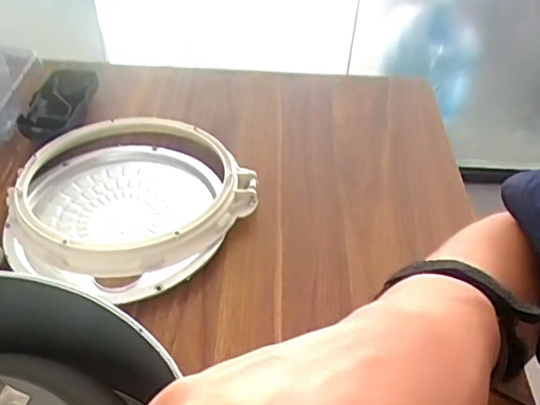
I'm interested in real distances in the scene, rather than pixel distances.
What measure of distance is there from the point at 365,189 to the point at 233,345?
23.7 cm

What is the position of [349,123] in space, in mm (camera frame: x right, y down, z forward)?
(92, -92, 635)

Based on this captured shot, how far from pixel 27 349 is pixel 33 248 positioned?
0.459 ft

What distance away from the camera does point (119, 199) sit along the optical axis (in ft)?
1.68

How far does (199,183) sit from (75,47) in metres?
1.18

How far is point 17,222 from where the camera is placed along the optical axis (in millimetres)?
455

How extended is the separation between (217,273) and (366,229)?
162 millimetres

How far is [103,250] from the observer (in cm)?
42.3

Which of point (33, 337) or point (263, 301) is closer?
point (33, 337)

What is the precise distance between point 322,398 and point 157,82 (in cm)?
55.9

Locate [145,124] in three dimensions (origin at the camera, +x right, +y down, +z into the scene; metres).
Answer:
(-0.131, -0.083, 0.575)

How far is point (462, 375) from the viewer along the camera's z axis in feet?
0.59

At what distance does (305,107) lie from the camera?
0.66m

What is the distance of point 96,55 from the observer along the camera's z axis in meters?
1.54

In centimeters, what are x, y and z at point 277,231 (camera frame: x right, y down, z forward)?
(0.7, 2.6, 49.0)

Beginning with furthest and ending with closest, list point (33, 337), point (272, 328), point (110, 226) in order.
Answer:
1. point (110, 226)
2. point (272, 328)
3. point (33, 337)

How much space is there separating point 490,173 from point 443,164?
49.42 inches

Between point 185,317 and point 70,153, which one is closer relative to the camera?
point 185,317

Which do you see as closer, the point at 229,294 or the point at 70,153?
the point at 229,294

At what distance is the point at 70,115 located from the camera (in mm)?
578

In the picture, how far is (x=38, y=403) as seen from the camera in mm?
224

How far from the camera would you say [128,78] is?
64.9 cm

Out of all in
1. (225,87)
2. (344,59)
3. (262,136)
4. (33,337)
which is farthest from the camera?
(344,59)
